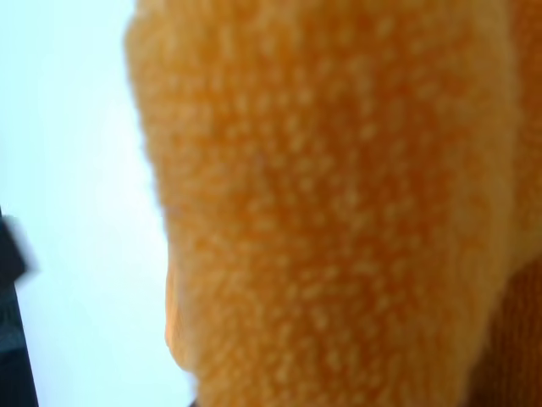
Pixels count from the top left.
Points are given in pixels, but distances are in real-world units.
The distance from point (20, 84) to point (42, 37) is 5.9 centimeters.
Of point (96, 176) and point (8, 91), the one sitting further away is point (8, 91).
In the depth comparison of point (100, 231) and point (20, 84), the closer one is point (100, 231).
